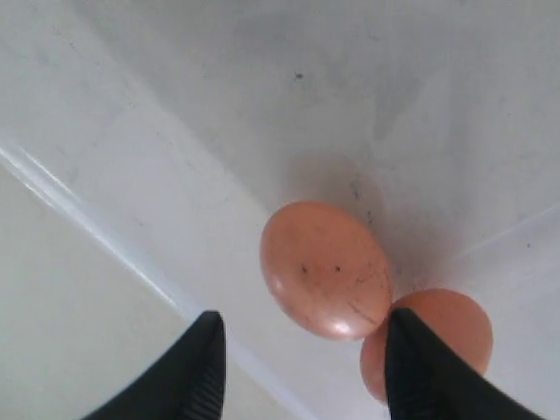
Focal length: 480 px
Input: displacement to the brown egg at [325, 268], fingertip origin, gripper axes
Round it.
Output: Right by 1 centimeter, up by 0 centimeters, forward by 4 centimeters.
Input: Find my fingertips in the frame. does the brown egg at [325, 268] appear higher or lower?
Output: The brown egg at [325, 268] is higher in the frame.
